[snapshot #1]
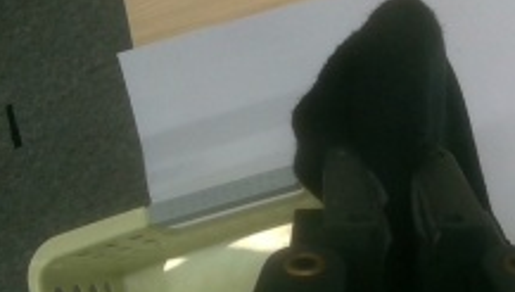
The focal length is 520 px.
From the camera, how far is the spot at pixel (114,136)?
~1123mm
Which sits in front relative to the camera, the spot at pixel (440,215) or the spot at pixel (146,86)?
The spot at pixel (440,215)
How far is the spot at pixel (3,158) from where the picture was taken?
~1163mm
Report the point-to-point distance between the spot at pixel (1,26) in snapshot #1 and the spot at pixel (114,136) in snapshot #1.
~374mm
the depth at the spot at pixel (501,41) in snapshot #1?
~333mm
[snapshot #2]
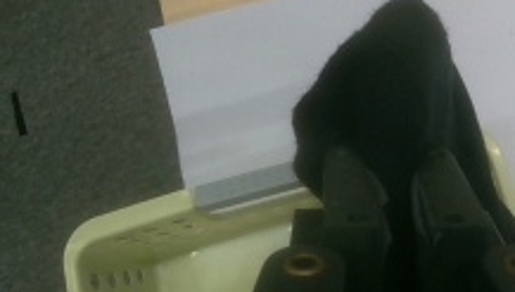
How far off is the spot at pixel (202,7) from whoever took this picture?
~385mm
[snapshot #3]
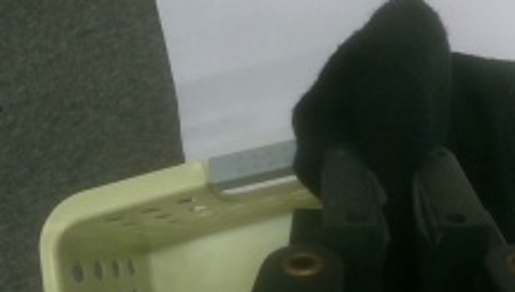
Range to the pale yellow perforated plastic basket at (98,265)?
~231mm
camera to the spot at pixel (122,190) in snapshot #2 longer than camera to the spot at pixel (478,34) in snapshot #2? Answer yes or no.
Yes
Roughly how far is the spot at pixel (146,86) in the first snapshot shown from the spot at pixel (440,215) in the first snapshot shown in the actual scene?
~321mm
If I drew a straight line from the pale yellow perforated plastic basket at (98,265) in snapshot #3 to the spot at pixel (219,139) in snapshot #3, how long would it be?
~93mm
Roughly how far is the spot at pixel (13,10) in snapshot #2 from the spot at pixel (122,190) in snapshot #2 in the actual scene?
~475mm
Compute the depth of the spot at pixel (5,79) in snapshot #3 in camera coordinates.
~1079mm
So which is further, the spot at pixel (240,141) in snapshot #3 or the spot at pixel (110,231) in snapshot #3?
The spot at pixel (240,141) in snapshot #3
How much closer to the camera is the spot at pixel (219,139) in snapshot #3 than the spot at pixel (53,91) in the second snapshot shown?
852mm
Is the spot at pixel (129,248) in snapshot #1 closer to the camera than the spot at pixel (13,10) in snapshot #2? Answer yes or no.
Yes
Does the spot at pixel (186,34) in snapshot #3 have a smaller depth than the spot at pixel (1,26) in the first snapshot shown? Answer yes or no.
Yes
